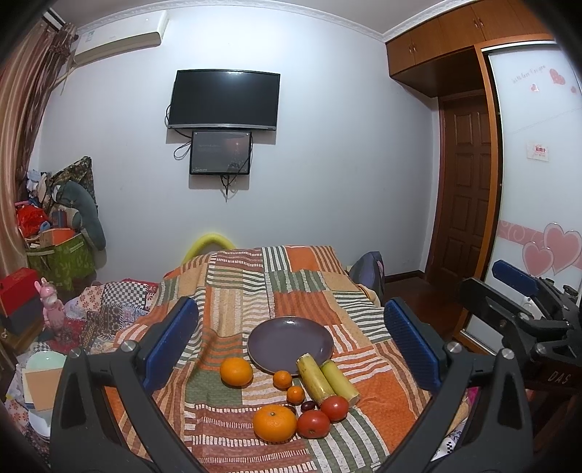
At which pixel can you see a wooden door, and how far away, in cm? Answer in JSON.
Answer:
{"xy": [466, 189], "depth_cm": 159.6}

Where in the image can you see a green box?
(62,258)

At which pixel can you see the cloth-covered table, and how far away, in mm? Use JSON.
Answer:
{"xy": [236, 284], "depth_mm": 690}

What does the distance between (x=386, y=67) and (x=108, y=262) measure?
9.562ft

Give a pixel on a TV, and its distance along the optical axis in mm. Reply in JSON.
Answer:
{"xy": [226, 100], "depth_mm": 1216}

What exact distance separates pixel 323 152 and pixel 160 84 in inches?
52.10

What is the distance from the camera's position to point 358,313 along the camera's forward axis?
602 millimetres

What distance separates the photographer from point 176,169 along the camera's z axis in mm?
1297

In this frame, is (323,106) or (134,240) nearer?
(134,240)

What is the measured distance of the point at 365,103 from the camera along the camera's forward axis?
61.93 inches

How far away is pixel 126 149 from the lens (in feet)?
3.731

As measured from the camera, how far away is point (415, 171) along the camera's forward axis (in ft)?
6.214

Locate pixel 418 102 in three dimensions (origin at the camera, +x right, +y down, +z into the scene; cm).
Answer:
(129.8, -135.5, 172.8)

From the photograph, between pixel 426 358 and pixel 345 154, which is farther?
pixel 345 154

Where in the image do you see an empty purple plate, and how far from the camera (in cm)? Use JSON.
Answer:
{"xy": [290, 342], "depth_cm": 47.8}

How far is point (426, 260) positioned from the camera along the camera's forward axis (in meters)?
2.129

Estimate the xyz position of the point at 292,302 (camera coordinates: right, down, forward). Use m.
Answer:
(0.001, 0.202, 0.653)

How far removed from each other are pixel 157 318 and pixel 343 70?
2010 mm

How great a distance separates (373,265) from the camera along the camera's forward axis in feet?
5.422

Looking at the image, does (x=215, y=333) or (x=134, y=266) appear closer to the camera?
(x=215, y=333)

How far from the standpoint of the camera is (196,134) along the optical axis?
121.7 centimetres

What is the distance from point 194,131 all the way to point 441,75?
204.8 cm
